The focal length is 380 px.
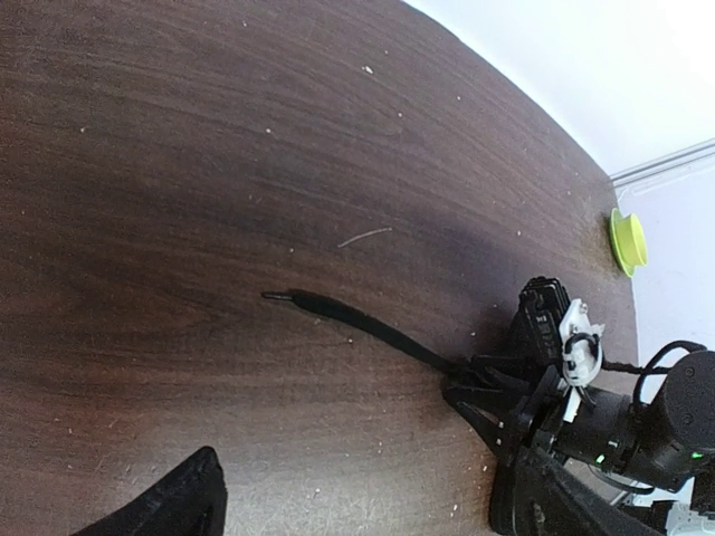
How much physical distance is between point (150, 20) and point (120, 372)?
0.821 ft

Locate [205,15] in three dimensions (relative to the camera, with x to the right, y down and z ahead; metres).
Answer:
(-0.131, -0.214, 0.233)

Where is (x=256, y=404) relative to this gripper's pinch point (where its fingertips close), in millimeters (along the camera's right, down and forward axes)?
(-68, 23, 118)

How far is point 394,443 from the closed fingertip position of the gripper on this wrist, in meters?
0.185

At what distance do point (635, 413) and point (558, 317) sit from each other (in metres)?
0.098

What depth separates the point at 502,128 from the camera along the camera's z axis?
45.9 cm

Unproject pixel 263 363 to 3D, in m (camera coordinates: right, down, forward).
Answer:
(-0.064, 0.051, 0.220)

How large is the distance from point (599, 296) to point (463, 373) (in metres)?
0.398

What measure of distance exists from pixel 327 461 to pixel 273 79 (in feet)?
0.932

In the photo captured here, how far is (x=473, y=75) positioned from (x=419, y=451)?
1.516ft

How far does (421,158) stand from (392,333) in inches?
6.71

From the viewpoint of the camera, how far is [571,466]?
0.417 m

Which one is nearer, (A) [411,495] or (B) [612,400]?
(B) [612,400]

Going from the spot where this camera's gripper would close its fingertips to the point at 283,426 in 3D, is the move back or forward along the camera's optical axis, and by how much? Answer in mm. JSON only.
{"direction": "forward", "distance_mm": 125}

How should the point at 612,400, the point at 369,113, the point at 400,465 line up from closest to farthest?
the point at 612,400, the point at 400,465, the point at 369,113

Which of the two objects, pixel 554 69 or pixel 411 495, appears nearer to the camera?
pixel 411 495

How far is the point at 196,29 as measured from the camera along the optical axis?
22.7 centimetres

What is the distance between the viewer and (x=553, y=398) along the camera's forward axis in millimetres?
236

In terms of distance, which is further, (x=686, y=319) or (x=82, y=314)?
(x=686, y=319)

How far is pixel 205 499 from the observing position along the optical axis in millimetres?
81

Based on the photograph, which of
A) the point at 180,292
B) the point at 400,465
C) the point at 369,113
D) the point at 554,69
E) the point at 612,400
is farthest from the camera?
the point at 554,69

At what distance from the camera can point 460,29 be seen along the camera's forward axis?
462 mm

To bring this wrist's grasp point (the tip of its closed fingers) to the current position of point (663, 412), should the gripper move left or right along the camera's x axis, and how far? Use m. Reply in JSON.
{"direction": "right", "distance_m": 0.164}

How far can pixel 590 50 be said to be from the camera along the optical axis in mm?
457

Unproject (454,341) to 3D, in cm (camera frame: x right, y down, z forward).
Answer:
(7.6, 5.4, 32.0)

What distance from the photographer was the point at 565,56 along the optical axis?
479 mm

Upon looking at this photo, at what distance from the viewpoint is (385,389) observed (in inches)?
10.59
